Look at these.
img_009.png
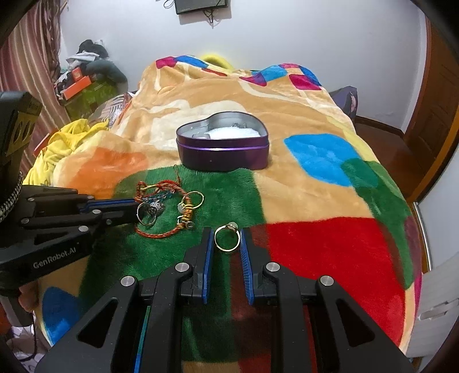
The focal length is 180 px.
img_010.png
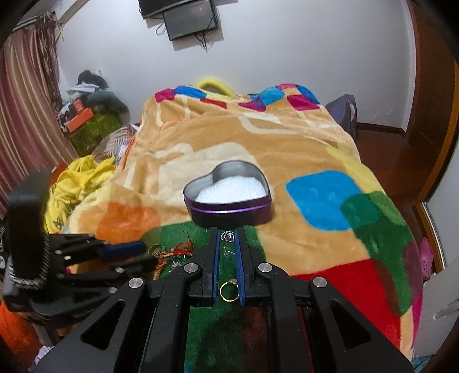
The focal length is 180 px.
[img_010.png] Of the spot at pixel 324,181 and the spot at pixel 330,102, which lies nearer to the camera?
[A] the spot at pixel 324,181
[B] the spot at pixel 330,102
[A]
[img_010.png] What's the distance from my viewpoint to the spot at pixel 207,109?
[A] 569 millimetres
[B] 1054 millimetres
[A]
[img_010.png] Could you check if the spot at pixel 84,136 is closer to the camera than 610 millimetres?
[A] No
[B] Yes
[A]
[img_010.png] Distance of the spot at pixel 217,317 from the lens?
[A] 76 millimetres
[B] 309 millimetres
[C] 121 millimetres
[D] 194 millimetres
[C]
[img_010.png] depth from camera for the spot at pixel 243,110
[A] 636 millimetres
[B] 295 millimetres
[A]
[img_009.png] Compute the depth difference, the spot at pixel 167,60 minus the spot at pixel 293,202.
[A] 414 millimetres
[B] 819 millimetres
[A]
